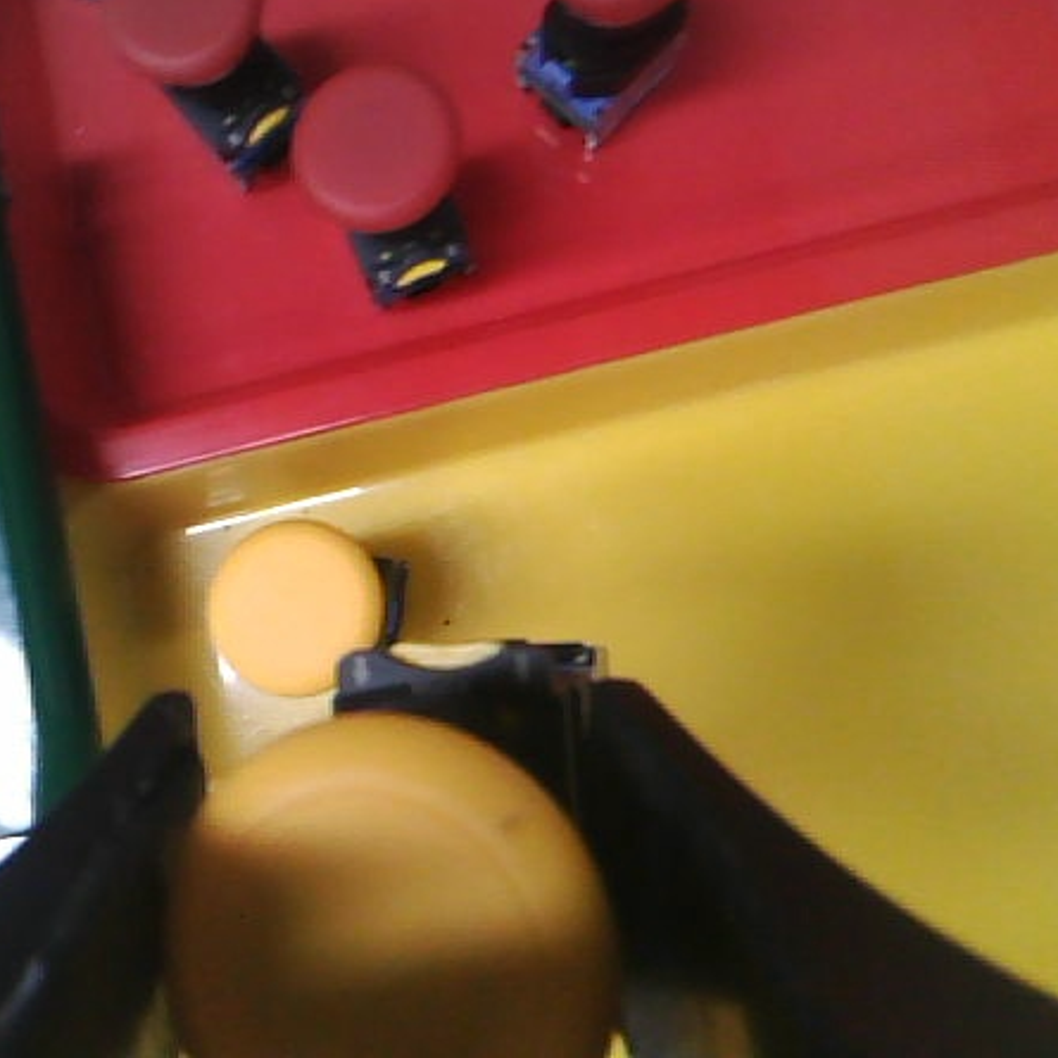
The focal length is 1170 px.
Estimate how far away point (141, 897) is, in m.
0.082
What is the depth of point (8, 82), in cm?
33.5
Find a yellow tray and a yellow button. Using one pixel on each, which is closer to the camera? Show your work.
Yellow tray: pixel (854, 529), depth ≈ 31.5 cm
Yellow button: pixel (293, 600), depth ≈ 25.2 cm
Depths: 25.2 < 31.5
Answer: yellow button
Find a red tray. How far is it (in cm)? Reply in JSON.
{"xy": [907, 101], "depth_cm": 32.7}
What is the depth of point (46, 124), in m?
0.345
